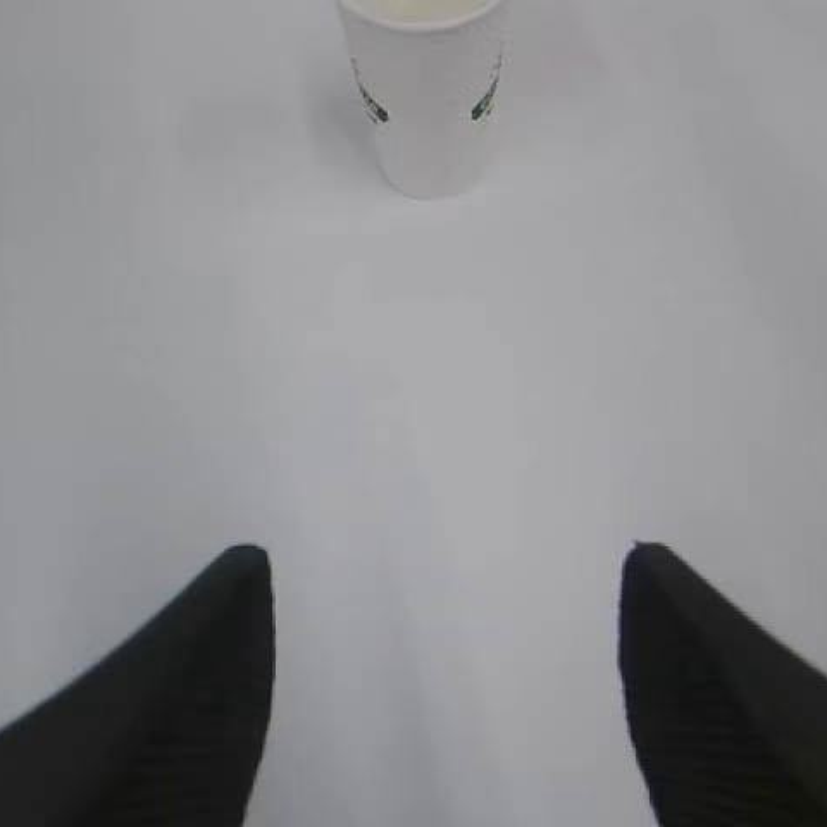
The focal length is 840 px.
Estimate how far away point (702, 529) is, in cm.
35.1
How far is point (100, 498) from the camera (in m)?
0.372
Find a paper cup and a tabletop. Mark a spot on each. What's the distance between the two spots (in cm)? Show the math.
Paper cup: at (428, 95), depth ~ 37.9 cm
Tabletop: at (431, 397), depth ~ 39.0 cm
Difference across the image ~ 13.5 cm
Depth difference = 39.0 - 37.9 = 1.1 cm
Distance = sqrt(difference across the image**2 + depth difference**2) = sqrt(13.5**2 + 1.1**2) = 13.5 cm
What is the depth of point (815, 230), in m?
0.428
